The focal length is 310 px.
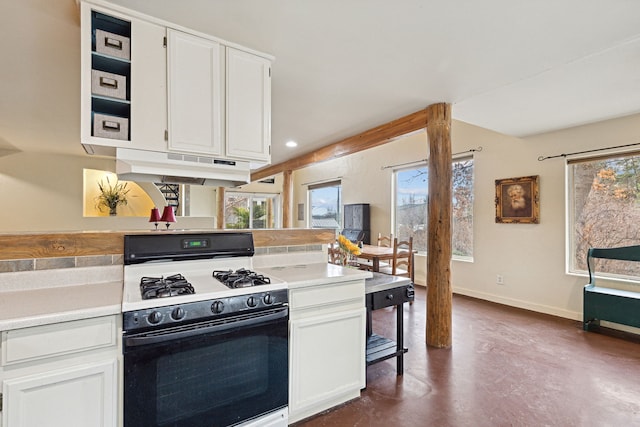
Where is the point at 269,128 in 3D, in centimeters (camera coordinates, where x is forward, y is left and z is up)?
(224, 36, 61)

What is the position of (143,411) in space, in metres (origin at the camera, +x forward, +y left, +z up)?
(1.34, 0.76, -0.86)

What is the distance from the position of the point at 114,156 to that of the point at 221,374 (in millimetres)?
1450

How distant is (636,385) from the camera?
2344mm

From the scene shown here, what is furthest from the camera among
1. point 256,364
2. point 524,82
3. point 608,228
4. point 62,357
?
point 608,228

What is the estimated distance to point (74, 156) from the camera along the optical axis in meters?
5.73

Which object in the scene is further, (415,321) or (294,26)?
(415,321)

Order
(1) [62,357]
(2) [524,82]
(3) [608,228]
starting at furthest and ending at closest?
1. (3) [608,228]
2. (2) [524,82]
3. (1) [62,357]

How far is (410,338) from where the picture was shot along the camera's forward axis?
129 inches

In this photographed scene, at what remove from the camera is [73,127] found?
399cm

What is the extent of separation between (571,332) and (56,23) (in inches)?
205

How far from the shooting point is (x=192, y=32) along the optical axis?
1.90m

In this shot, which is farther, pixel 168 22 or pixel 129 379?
pixel 168 22

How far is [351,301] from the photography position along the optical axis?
2.07m

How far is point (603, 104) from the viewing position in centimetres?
313

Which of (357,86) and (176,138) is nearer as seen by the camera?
(176,138)

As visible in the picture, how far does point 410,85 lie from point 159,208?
5.33m

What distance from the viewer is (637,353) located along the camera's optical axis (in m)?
2.89

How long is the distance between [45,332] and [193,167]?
1.13 metres

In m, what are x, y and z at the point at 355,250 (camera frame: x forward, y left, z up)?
(2.53, -0.29, -0.30)

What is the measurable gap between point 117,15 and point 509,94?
3132 millimetres

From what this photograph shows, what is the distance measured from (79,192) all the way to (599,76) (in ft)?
24.6

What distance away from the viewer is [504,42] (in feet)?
6.68
